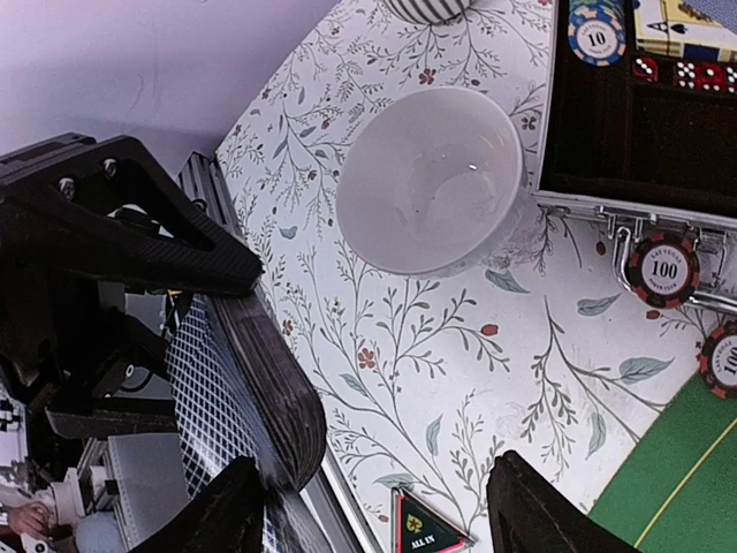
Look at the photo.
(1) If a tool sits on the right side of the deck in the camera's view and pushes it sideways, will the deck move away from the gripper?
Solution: yes
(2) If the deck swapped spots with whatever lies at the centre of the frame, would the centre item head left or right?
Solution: left
